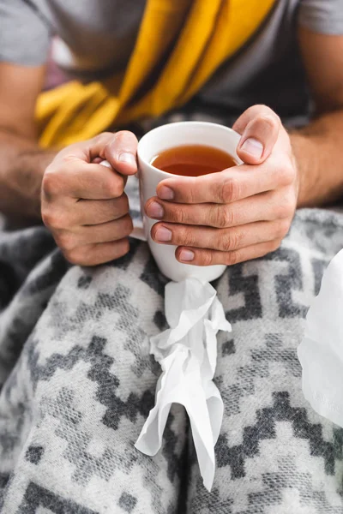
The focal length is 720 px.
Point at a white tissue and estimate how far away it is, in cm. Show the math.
Pixel: (188, 371)
Edge pixels: (191, 278), (205, 486)
Span in the image = sqrt((205 - 191)^2 + (486 - 278)^2) = 208 px
Real span ≈ 15.5 cm
Distance from the camera = focal length * real span / span in the image = 720 * 15.5 / 208 = 53.7 cm
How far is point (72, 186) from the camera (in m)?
0.532
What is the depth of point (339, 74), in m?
0.724
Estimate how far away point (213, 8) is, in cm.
69.7
